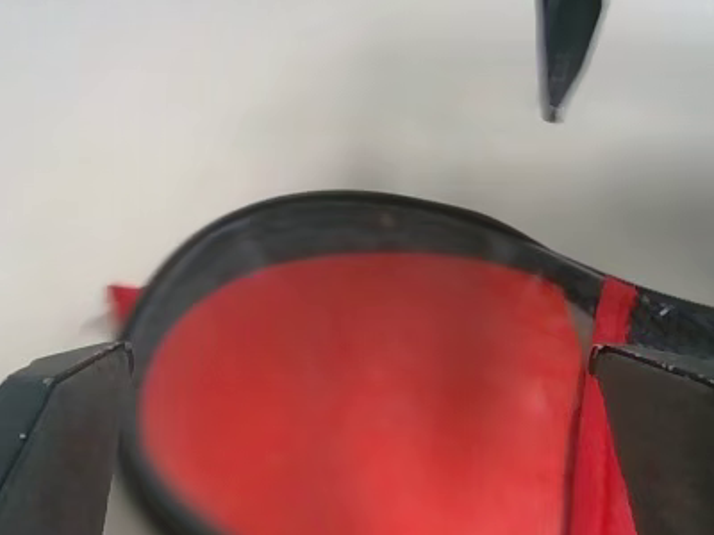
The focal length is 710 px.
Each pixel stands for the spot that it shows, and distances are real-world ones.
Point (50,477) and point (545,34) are 19 centimeters apart.
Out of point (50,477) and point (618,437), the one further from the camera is point (618,437).
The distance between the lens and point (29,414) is 7 centimeters.
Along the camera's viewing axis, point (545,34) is 21 centimeters out.
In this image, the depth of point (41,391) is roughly 7 centimeters.
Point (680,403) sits 8 centimeters from the camera.
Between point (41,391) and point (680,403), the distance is 7 centimeters.
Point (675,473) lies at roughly 8 centimeters from the camera.
